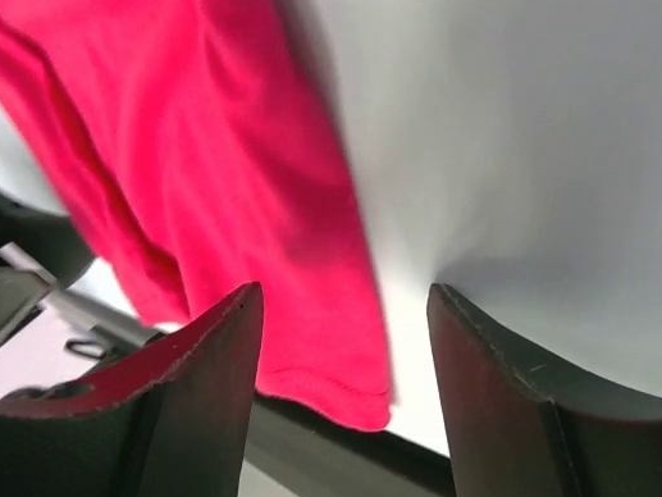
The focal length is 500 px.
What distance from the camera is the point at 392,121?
14.2 centimetres

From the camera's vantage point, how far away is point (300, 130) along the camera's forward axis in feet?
0.51

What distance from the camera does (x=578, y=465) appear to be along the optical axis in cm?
6.2

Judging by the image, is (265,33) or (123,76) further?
(123,76)

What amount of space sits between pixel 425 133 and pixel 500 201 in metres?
0.03

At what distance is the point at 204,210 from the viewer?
0.22m

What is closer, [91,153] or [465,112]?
[465,112]

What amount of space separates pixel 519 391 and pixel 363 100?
96mm

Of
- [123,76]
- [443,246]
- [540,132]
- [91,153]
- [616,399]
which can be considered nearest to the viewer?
[616,399]

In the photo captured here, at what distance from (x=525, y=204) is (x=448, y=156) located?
2.5cm

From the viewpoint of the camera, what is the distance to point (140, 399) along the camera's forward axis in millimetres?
73

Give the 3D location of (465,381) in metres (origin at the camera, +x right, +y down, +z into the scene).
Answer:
(0.032, 0.031, 0.118)

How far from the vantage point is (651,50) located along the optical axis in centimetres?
9.3

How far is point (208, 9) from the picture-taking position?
0.14 metres

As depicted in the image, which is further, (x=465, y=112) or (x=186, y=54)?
(x=186, y=54)

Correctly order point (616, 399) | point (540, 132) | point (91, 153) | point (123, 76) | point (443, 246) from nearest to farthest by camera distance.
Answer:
1. point (616, 399)
2. point (540, 132)
3. point (443, 246)
4. point (123, 76)
5. point (91, 153)

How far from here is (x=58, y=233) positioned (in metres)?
0.36

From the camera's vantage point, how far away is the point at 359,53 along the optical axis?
137 mm

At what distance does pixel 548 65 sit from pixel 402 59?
0.04m

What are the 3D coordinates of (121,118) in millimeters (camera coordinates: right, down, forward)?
(-94, -59, 224)

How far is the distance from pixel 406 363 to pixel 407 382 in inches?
0.49

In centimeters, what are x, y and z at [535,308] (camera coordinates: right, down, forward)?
(6.1, 1.7, 14.5)

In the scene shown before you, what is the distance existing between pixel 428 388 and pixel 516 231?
0.309 feet
